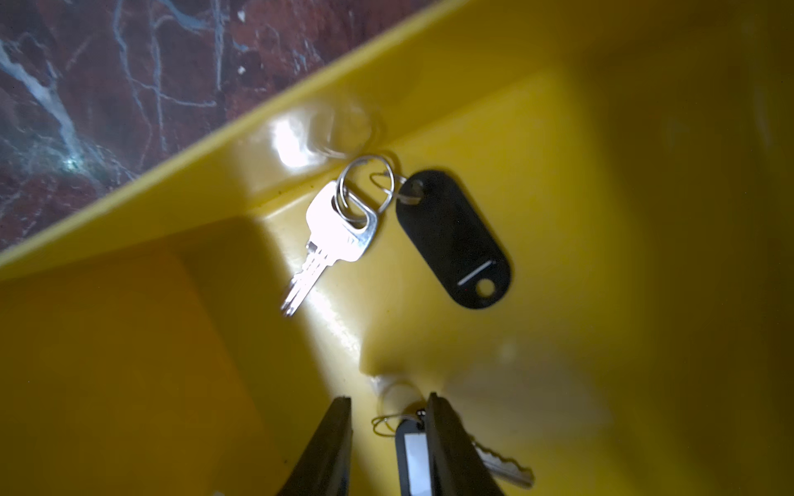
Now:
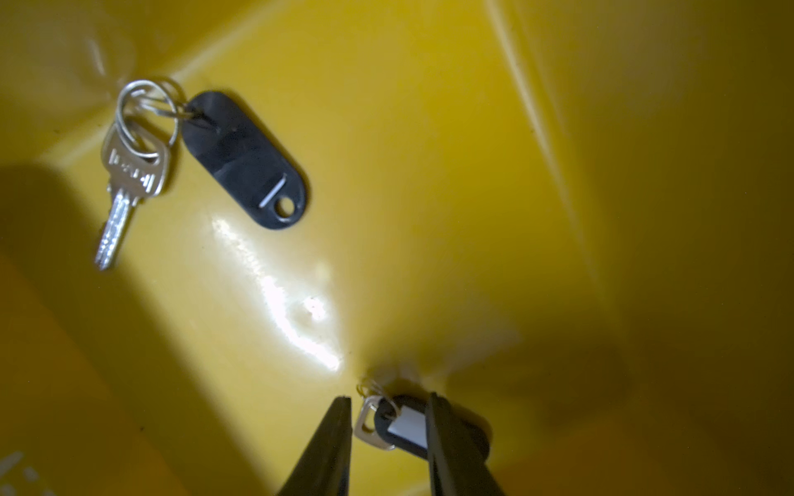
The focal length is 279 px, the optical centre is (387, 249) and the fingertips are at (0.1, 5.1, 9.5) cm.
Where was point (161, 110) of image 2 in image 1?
[378, 182]
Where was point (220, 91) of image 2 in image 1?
[440, 170]
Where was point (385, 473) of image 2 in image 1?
out of view
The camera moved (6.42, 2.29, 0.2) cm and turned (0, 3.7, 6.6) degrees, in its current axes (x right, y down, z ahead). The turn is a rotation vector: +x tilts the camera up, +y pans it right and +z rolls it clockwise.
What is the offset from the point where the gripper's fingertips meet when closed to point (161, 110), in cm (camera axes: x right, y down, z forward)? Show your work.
In image 1: (378, 182)
Lens distortion: small
With the camera's turn undone = (378, 182) rotated by (0, -3.7, -6.6) degrees = (352, 184)
Disparity in x = 352 − 161 = 191 px
Pixels from centre = 352 − 387 = -35 px
Depth = (focal length × move right − pixels from centre × move ahead) / disparity = (279 × 6.42 − (-35) × 0.2) / 191 = (1791.18 − (-7)) / 191 = 1798.18 / 191 = 9.4 cm
Right of the camera ≈ -7.7 cm
Down from the camera ≈ -4.4 cm
Offset = (right, down, depth) − fingertips = (-7.7, -4.4, 9.4) − (0.1, 5.1, 9.5) = (-7.8, -9.5, -0.1) cm
Is that point where the fingertips would close? no
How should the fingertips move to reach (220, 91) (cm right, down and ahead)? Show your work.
In image 1: (440, 170)
Lens distortion: small
With the camera's turn undone = (440, 170) rotated by (0, -3.7, -6.6) degrees = (412, 166)
Disparity in x = 412 − 220 = 192 px
Pixels from centre = 412 − 387 = 25 px
Depth = (focal length × move right − pixels from centre × move ahead) / disparity = (279 × 6.42 − 25 × 0.2) / 192 = (1791.18 − 5) / 192 = 1786.18 / 192 = 9.3 cm
Right of the camera ≈ -5.6 cm
Down from the camera ≈ -4.9 cm
Offset = (right, down, depth) − fingertips = (-5.6, -4.9, 9.3) − (0.1, 5.1, 9.5) = (-5.7, -10.0, -0.2) cm
Is that point where the fingertips would close? no
